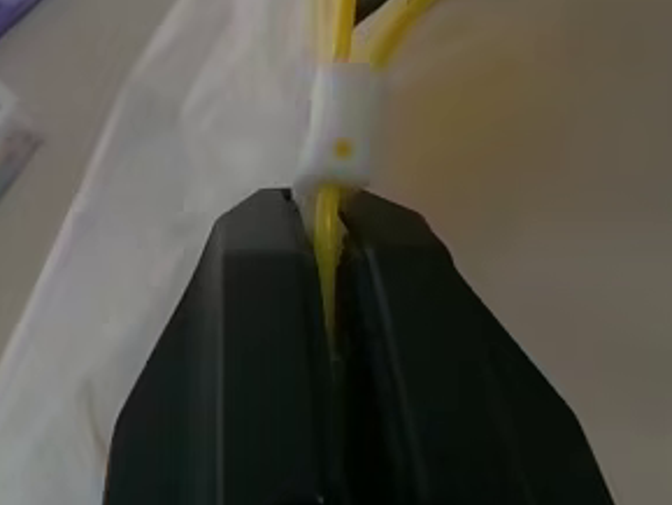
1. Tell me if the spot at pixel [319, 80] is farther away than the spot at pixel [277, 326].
yep
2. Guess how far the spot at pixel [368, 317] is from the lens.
roughly 0.075 m
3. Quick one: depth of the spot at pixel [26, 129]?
roughly 0.428 m
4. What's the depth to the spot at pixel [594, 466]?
roughly 0.069 m
